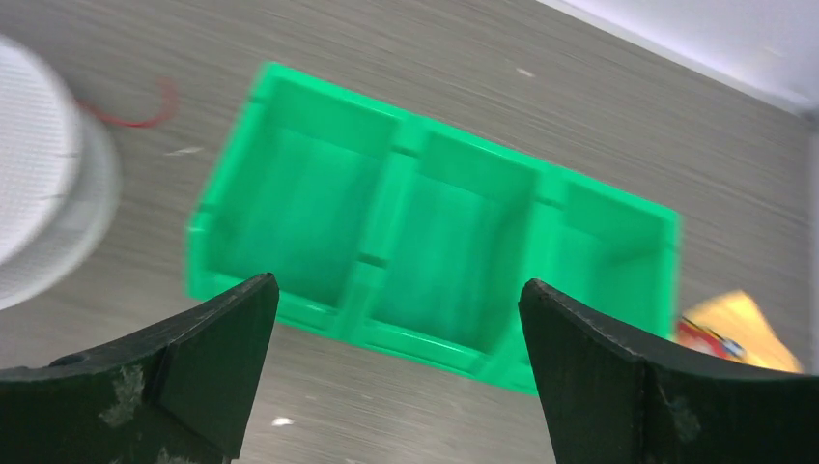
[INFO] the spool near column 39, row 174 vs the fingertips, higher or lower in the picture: higher
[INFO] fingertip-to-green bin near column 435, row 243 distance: 23.6 centimetres
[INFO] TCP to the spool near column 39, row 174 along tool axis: 12.2 centimetres
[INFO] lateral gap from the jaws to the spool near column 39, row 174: 23.3 centimetres to the left
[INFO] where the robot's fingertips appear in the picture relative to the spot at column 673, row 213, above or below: below
